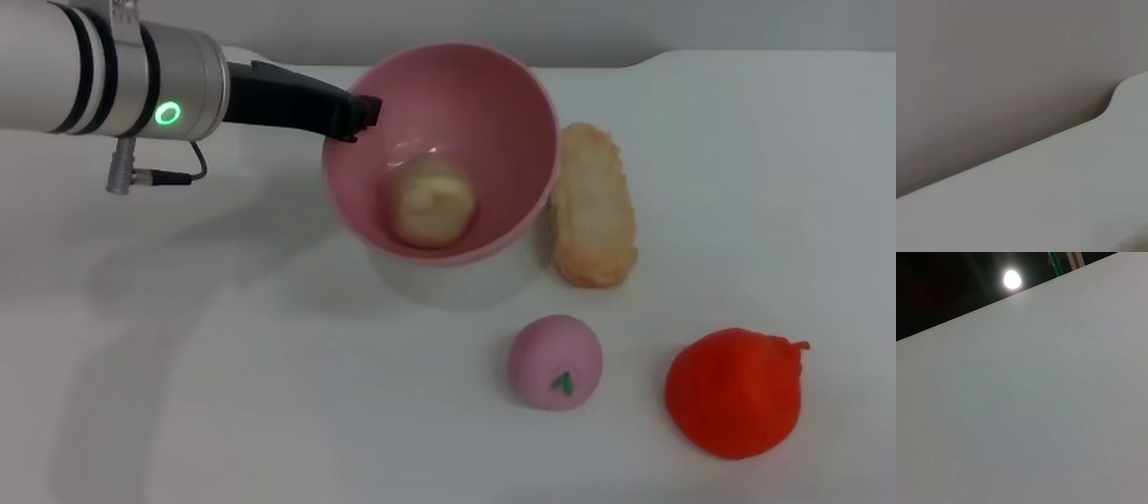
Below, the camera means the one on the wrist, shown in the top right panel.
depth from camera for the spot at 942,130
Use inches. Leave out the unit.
16.2

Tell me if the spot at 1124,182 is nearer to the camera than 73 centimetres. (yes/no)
yes

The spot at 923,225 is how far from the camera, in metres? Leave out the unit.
0.372

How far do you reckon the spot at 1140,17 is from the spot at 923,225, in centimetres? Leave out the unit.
21.7

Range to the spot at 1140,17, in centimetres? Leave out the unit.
46.9

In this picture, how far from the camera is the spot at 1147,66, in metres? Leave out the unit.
0.520

